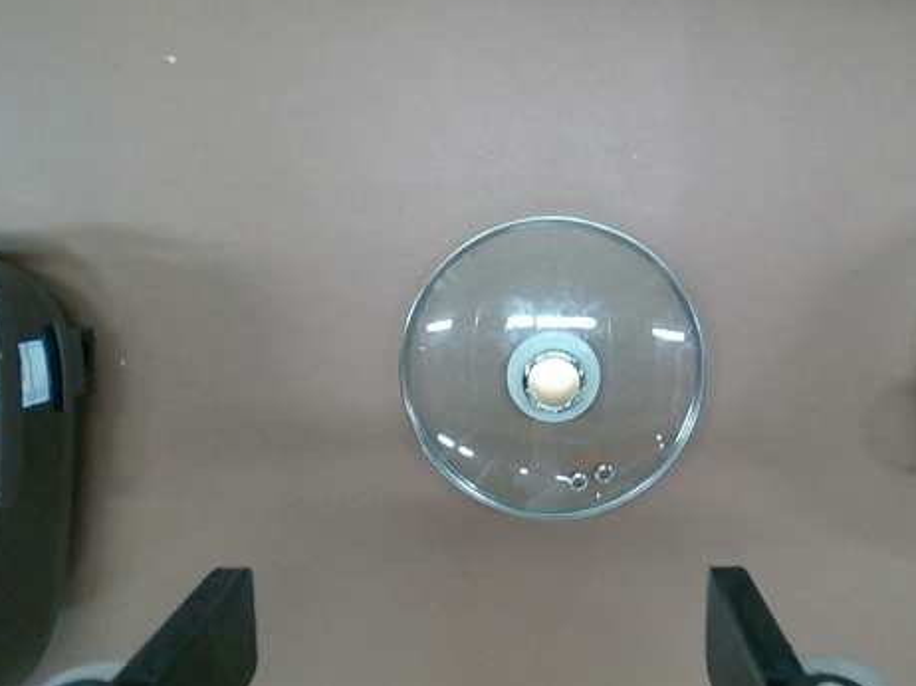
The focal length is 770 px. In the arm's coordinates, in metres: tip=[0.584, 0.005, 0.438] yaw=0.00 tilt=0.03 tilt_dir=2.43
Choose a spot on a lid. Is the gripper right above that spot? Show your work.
Lid: pixel (554, 336)
Where the gripper would land: (533, 338)
Error right in the picture: about 0.016 m
Error up in the picture: about 0.002 m
Picture right, in the arm's axes = (cos(yaw), sin(yaw)) = (cos(0.00), sin(0.00)) = (1.000, 0.000)
Picture up, in the arm's axes = (-sin(yaw), cos(yaw)) = (0.000, 1.000)
Move = error right * picture right + error up * picture up = 0.016 * (1.000, 0.000) + 0.002 * (0.000, 1.000) = (0.016, 0.002) m
Goal = tip + move = (0.584, 0.005) + (0.016, 0.002) = (0.600, 0.007) m
Length of the move = sqrt(0.016^2 + 0.002^2) = 0.016 m
Lined up (within 0.02 m)? 0.016 < 0.02, so yes
